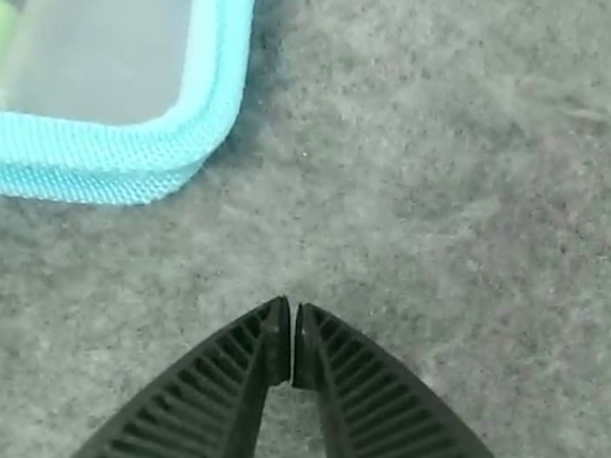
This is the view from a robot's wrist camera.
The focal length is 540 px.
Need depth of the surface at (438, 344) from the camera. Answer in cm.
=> 13.8
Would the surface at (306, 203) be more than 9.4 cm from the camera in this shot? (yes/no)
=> yes
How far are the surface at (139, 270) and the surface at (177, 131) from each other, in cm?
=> 3.8
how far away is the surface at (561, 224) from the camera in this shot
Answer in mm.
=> 144
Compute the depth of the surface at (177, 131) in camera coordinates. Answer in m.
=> 0.117
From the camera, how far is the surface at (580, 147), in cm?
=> 14.7
